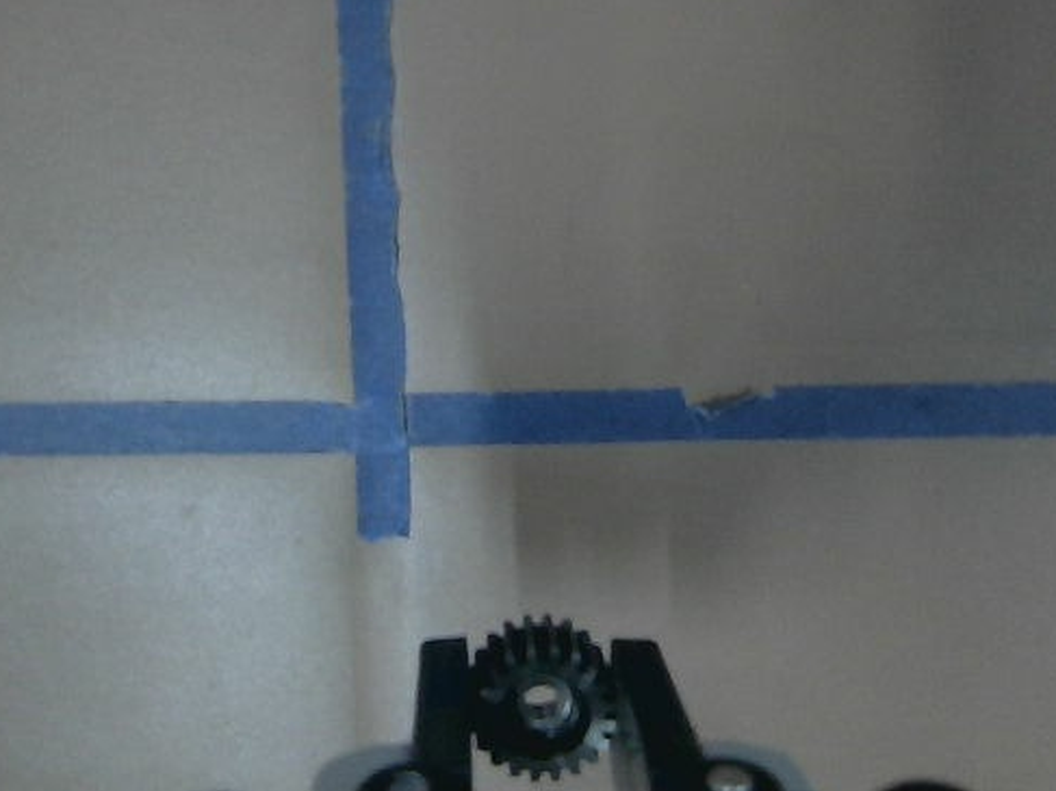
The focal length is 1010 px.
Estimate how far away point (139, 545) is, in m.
0.191
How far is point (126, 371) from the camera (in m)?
0.186
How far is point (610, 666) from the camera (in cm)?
15.1
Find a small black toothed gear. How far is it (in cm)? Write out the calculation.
Position in the image: (543, 685)
Edge pixels: (544, 618), (544, 774)
Span in pixels = 774 - 618 = 156 px
Physical span ≈ 2.2 cm
Depth = focal length * physical span / span in pixels = 1010 * 2.2 / 156 = 14.2 cm
